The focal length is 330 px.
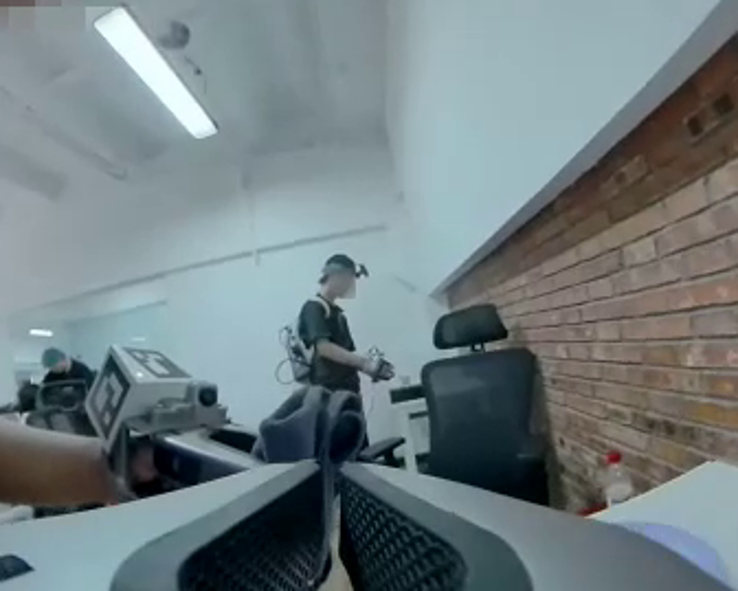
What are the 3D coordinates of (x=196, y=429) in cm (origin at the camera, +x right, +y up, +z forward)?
(-13.2, -10.5, 22.6)

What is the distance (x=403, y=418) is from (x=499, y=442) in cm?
81.8

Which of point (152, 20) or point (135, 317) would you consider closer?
point (152, 20)

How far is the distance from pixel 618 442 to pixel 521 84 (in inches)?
40.07

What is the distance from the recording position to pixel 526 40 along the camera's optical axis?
0.677 m

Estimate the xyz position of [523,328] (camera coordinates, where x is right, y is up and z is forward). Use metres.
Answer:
(0.683, -0.142, 1.413)

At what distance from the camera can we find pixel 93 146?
2486 millimetres

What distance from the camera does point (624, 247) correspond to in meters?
0.728

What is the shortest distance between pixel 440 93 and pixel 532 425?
1545mm

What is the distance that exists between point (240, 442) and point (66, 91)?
3258 mm

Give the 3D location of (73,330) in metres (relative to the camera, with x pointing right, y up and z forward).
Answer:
(-3.486, -0.410, 3.046)

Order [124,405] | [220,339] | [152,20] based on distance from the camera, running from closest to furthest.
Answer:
[124,405], [152,20], [220,339]

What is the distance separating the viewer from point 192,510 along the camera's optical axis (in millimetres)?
64

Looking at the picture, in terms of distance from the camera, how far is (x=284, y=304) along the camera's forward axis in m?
3.017

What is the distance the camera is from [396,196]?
3.113 m

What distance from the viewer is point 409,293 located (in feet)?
9.830

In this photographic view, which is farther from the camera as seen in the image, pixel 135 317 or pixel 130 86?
pixel 135 317

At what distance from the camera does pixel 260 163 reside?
10.326ft

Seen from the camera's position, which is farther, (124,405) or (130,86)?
(130,86)

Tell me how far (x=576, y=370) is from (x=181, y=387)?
1.172 m

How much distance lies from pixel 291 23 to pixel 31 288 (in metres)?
4.339

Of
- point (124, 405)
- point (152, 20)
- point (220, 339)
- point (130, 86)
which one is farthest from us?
point (220, 339)

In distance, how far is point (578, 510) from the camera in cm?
101.5
